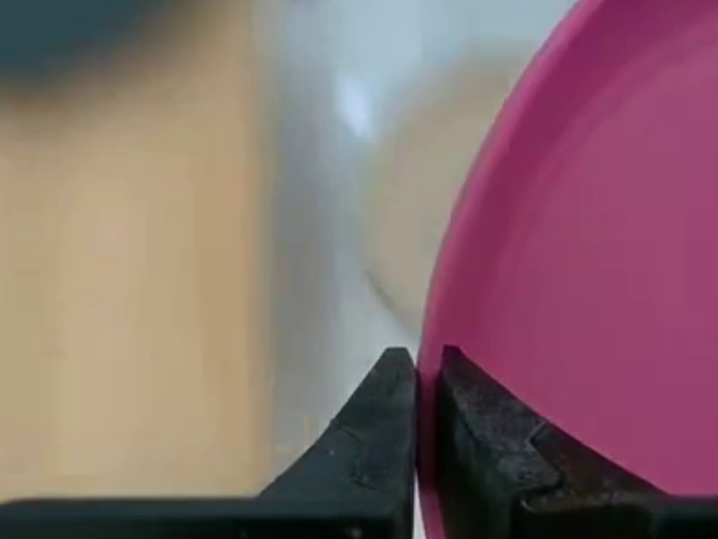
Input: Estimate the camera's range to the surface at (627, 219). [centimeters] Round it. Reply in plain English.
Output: Looking through the camera, the surface at (627, 219) is about 13 cm away.
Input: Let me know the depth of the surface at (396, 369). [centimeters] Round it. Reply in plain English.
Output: Measured from the camera, the surface at (396, 369) is 9 cm away.
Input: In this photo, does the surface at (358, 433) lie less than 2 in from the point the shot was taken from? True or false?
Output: false
